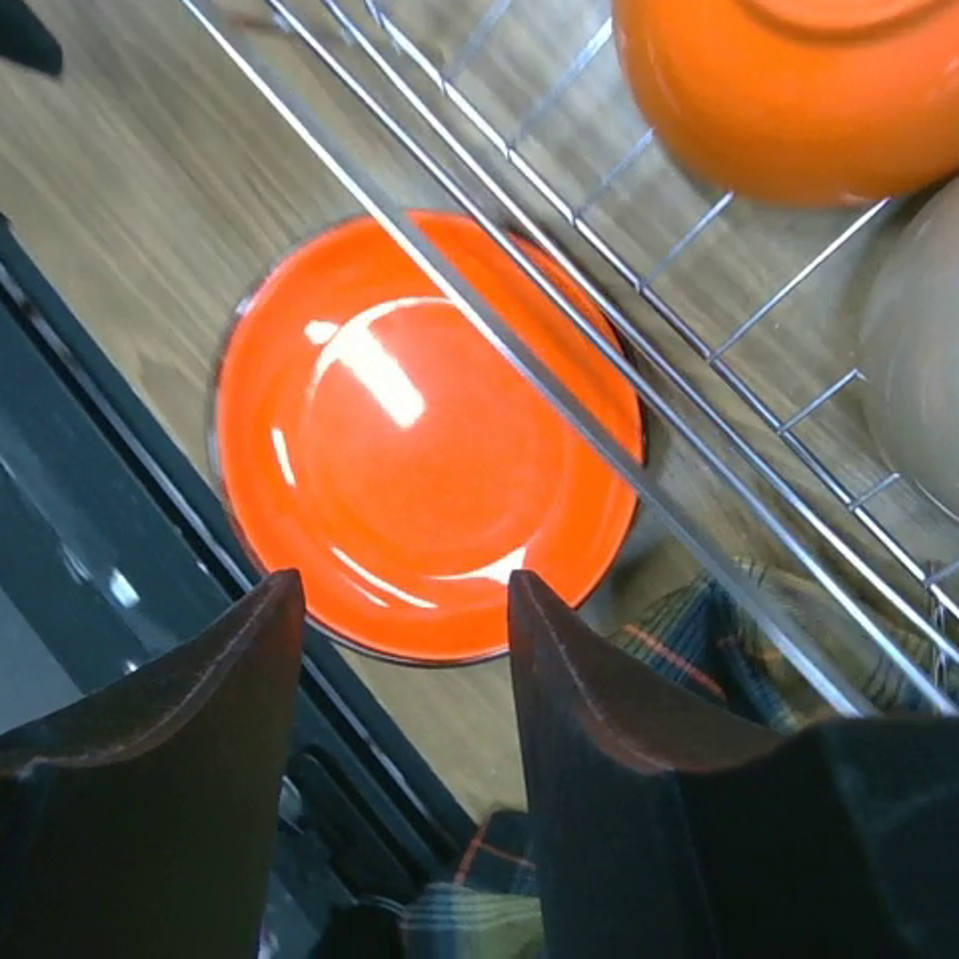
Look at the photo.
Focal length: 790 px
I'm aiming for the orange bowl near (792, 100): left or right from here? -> Pretty sure it's right.
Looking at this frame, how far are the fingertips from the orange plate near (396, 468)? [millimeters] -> About 137 millimeters.
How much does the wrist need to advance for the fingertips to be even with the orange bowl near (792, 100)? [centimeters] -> 9.5 centimeters from the fingertips.
